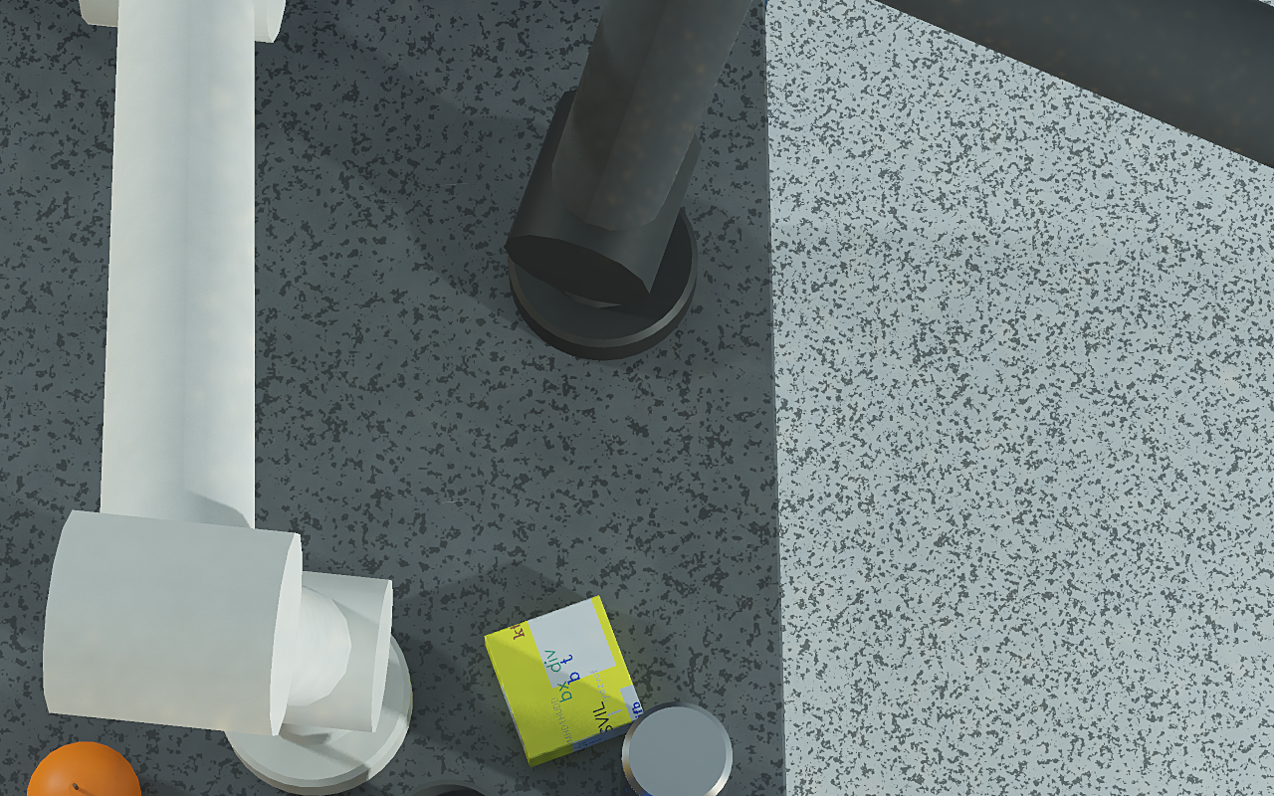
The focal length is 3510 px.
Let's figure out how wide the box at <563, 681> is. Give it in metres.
0.08
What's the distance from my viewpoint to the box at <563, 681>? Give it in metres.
2.19
